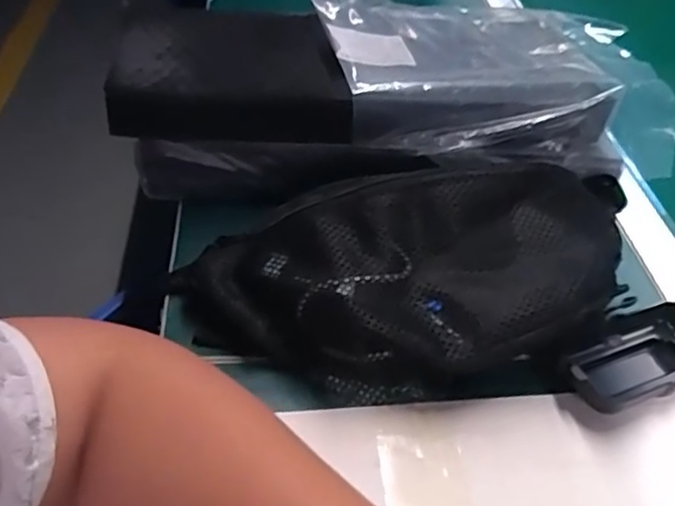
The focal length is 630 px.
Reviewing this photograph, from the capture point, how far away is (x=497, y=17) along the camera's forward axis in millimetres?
541

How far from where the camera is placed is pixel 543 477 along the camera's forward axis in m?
0.340

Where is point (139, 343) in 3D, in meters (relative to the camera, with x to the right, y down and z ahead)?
(-0.094, 0.043, 0.300)

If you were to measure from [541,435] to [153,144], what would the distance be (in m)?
0.309

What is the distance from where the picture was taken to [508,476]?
338mm

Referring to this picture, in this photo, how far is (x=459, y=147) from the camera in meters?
0.452

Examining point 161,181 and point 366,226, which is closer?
point 366,226

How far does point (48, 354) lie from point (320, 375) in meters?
0.155

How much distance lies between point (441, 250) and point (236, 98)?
0.547 feet

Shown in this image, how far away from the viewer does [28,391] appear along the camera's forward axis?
25.2cm

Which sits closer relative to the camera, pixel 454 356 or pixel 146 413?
pixel 146 413

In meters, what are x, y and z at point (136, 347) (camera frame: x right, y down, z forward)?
(-0.095, 0.044, 0.297)

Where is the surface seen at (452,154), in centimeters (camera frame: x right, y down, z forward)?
(8.3, -7.1, 45.5)

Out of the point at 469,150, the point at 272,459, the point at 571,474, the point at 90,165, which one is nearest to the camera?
the point at 272,459

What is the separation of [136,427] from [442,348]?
0.533 ft

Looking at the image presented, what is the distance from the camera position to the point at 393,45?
0.476m

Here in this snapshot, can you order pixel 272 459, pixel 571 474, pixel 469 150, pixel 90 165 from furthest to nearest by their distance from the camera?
pixel 90 165 > pixel 469 150 > pixel 571 474 > pixel 272 459

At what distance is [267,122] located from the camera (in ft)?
1.401

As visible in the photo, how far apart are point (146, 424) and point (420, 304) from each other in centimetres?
16.4

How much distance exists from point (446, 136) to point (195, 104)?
0.574 ft

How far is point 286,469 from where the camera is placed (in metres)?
0.269

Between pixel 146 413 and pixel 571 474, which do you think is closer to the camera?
pixel 146 413

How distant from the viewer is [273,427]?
0.284 meters
